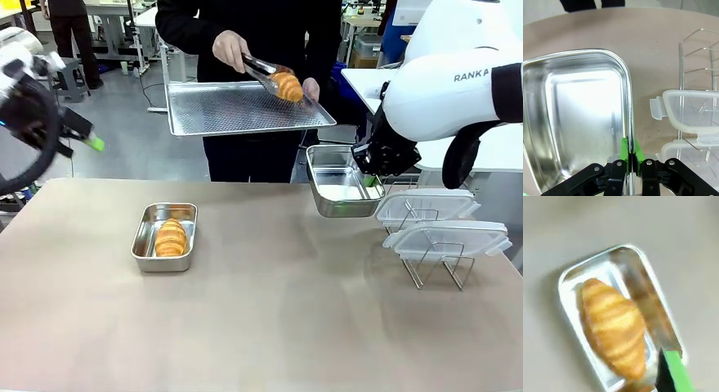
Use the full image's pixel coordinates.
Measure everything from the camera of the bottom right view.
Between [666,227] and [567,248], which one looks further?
[666,227]

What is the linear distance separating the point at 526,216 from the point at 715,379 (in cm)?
40.0

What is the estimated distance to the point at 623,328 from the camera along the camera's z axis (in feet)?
1.30

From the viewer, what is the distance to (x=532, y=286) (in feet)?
1.27

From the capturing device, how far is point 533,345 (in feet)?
1.24

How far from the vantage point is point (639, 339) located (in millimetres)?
414

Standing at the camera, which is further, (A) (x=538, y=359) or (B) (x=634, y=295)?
(B) (x=634, y=295)

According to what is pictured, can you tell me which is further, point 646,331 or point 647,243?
point 647,243

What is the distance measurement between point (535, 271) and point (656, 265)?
189 mm

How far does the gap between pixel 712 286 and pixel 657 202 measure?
0.561ft

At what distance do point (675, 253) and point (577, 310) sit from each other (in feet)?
0.65

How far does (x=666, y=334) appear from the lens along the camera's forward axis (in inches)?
16.91

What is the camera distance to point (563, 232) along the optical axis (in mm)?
418

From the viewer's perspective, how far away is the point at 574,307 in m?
0.41

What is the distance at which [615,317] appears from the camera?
1.302 ft

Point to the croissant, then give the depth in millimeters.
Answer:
(614,326), 394 millimeters

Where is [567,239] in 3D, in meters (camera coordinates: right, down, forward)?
(-0.070, -0.072, 0.419)

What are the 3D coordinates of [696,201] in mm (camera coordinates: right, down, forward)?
(140, -164, 561)
